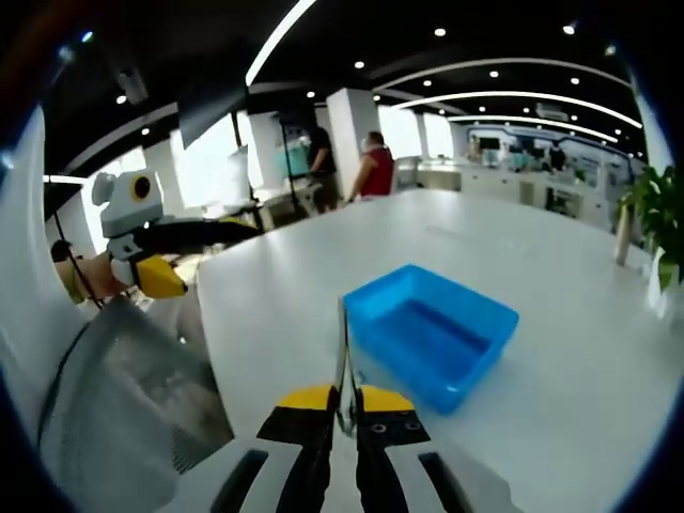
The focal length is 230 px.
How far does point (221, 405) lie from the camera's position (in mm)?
210

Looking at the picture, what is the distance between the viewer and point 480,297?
21.8 centimetres

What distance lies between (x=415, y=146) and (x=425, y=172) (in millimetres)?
2392

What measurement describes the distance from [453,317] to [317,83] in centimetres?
434.9

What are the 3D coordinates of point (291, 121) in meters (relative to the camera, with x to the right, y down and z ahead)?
(-0.477, -1.366, 1.644)

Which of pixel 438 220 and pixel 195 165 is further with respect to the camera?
pixel 195 165

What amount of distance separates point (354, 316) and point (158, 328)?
24.9 centimetres

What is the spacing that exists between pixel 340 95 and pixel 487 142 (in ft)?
11.048

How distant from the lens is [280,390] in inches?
8.52

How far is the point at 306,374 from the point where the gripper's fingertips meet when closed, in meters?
0.128

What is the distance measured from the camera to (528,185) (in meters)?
1.951

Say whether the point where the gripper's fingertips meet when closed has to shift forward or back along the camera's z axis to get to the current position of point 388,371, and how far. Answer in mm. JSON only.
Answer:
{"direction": "forward", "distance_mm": 96}

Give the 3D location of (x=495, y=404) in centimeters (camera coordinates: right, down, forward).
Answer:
(14.2, 12.3, 15.4)

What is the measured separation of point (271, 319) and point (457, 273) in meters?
0.323

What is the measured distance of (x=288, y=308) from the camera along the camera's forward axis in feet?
1.164

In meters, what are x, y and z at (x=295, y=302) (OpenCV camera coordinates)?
(-0.081, 0.046, 0.366)

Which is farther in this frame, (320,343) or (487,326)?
(320,343)

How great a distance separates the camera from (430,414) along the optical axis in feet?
0.550

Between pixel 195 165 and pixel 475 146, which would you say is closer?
pixel 195 165

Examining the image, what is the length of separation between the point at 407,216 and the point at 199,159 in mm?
4168

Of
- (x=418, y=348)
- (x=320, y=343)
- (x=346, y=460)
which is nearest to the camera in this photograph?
(x=346, y=460)

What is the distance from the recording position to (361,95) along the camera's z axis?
3.267 meters

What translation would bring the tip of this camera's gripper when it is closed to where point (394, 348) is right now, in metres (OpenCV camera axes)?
(0.041, 0.005, 0.068)

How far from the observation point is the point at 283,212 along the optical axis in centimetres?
266.3

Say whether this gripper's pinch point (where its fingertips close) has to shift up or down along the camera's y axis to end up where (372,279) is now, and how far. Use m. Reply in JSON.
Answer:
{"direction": "up", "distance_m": 0.054}

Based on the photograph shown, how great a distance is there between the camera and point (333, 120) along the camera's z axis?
3.753 metres

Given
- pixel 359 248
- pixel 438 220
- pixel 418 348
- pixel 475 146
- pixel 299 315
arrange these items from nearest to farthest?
pixel 418 348, pixel 299 315, pixel 359 248, pixel 438 220, pixel 475 146
